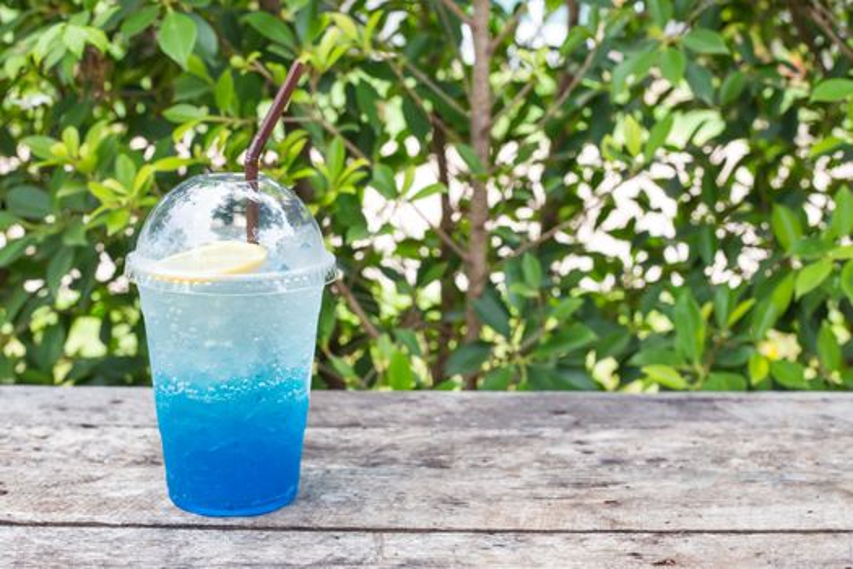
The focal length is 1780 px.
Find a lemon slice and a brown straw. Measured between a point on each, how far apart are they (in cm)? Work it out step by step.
Lemon slice: at (212, 262), depth ≈ 84.0 cm
Brown straw: at (262, 142), depth ≈ 85.8 cm
Gap across the image ≈ 6.2 cm
Depth gap = 85.8 - 84.0 = 1.8 cm
Total distance = √(gap across the image² + depth gap²) = √(6.2² + 1.8²) = 6.5 cm
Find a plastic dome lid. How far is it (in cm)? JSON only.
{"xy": [228, 225], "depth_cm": 85.9}
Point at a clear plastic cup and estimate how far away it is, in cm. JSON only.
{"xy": [231, 343], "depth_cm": 84.7}
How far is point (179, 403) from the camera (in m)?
0.865
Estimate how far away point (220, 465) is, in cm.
87.1
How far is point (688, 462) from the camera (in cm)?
95.7
